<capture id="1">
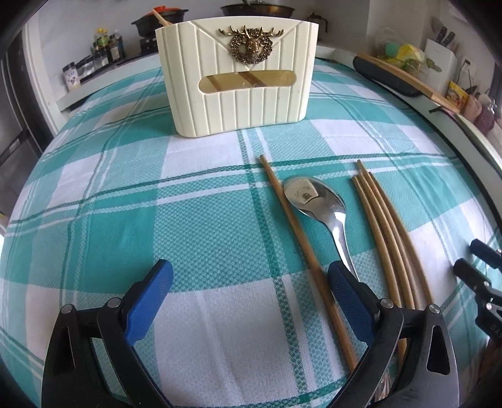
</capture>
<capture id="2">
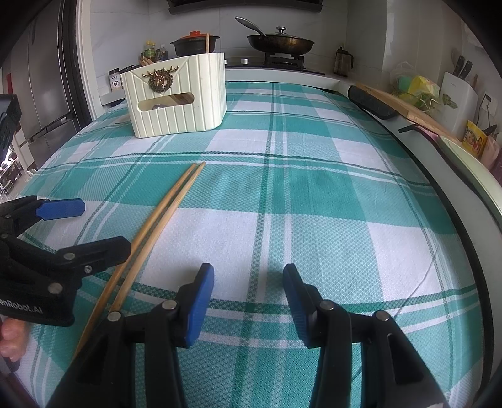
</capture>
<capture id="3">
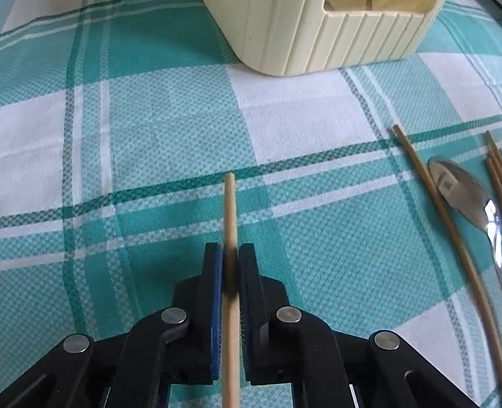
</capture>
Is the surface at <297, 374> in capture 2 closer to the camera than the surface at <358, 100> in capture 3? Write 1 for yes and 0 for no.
1
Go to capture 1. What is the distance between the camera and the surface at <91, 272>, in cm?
10.6 cm
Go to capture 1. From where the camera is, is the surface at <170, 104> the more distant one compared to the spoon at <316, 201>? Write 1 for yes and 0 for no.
1
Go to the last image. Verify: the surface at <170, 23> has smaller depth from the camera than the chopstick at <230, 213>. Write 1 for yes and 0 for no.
0
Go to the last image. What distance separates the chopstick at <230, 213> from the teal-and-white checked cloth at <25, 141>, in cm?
12.4 cm
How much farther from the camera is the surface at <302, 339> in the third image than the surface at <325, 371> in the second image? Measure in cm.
3.0 cm
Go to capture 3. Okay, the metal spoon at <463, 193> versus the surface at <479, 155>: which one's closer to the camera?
The metal spoon at <463, 193>
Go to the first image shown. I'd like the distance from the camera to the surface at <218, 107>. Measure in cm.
17.1 cm
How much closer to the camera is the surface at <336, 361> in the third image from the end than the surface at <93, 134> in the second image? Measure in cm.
26.8 cm
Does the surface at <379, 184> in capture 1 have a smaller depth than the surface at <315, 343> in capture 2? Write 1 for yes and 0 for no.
0
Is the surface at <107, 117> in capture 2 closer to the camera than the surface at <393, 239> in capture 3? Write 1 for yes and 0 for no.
0
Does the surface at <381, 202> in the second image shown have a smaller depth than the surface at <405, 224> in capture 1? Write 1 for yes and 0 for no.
0
